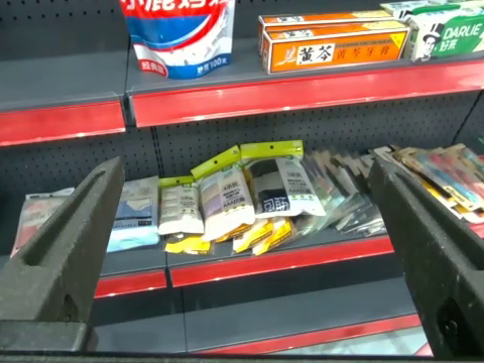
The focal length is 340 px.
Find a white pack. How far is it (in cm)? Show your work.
Pixel: (182, 221)
Opposite edges: (161, 206), (199, 204)
Size in pixels = √((199 − 161)² + (206 − 204)²) = 38 px
True size ≈ 8.8 cm
Distance = focal length × true size ÷ size in pixels = 340 × 8.8 ÷ 38 = 78.7 cm
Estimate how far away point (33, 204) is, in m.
0.790
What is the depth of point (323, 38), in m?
0.414
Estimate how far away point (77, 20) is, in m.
0.611
